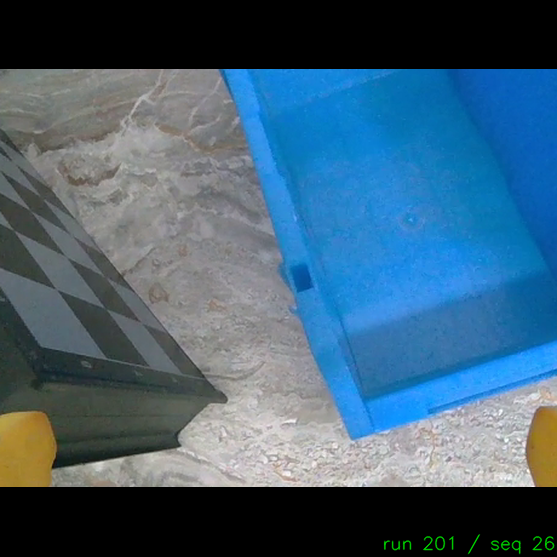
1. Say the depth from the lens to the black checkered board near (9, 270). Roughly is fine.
The range from the camera to the black checkered board near (9, 270) is 17 centimeters.
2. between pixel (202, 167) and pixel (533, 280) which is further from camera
Of the pair pixel (202, 167) and pixel (533, 280), the one farther out is pixel (202, 167).
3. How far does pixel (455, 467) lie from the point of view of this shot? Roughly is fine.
The depth of pixel (455, 467) is 26 centimeters.
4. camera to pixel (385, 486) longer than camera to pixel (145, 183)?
no
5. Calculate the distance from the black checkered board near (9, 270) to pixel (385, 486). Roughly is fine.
Going straight from the black checkered board near (9, 270) to pixel (385, 486) covers 22 centimeters.
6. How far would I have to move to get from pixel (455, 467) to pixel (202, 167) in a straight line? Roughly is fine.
The segment joining pixel (455, 467) and pixel (202, 167) has a length of 25 centimeters.
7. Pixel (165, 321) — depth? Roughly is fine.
From the lens, pixel (165, 321) is about 32 centimeters away.
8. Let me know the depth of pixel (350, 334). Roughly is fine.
In camera coordinates, pixel (350, 334) has a depth of 29 centimeters.
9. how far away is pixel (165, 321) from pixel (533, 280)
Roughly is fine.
Pixel (533, 280) and pixel (165, 321) sit about 23 centimeters from each other.
